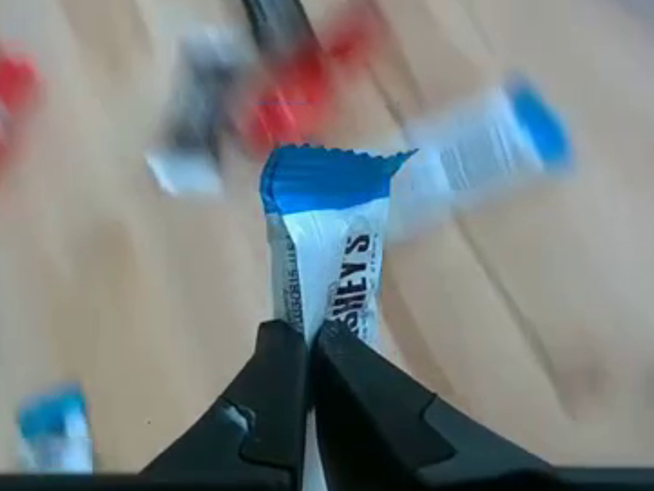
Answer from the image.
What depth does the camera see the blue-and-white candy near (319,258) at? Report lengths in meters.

0.103 metres

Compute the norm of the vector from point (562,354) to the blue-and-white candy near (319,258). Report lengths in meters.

0.148 metres

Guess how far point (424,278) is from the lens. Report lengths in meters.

0.237 metres

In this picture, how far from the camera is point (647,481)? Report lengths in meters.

0.038 metres

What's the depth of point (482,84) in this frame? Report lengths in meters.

0.265 metres

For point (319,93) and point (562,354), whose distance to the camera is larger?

point (319,93)

